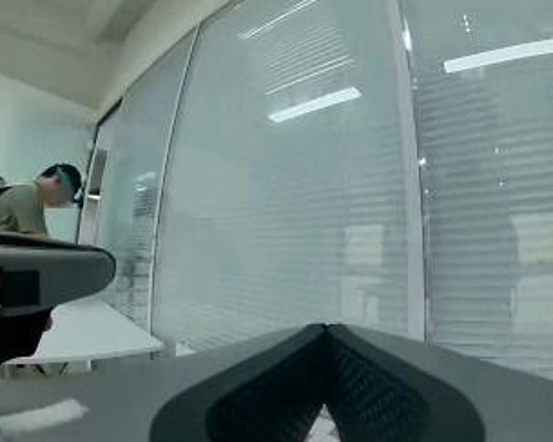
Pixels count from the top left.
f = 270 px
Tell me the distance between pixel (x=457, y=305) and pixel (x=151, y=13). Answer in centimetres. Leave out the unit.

305.4

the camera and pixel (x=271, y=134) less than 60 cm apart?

Nope.

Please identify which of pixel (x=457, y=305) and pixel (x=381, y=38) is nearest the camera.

pixel (x=457, y=305)

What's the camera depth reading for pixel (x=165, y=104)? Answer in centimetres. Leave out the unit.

136.2

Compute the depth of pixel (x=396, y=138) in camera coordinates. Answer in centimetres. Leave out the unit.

53.0

